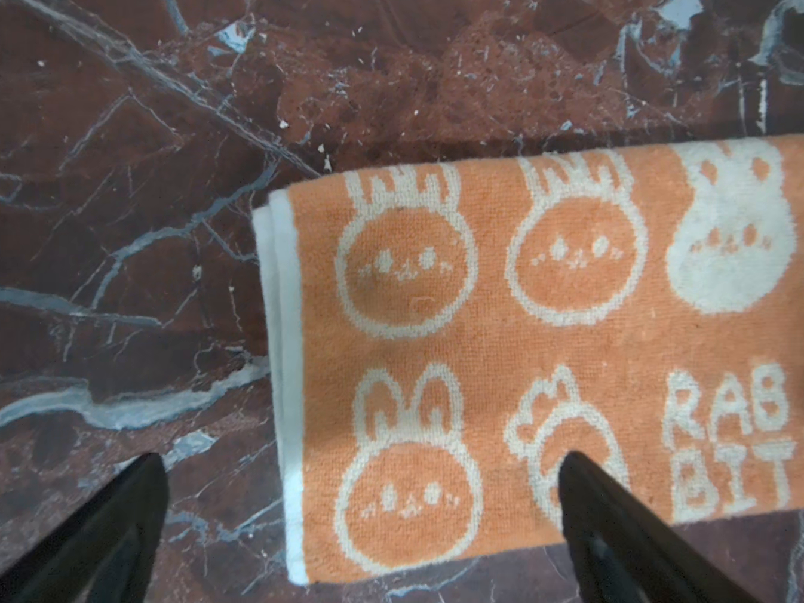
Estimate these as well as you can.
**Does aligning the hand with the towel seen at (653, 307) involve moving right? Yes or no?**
Yes.

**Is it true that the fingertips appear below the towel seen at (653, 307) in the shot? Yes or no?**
Yes.

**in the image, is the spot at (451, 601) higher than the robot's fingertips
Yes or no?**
No.

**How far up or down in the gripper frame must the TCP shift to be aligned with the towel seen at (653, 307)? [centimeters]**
Up 0.2 centimeters.

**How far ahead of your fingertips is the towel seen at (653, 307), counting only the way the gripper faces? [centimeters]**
6.2 centimeters.

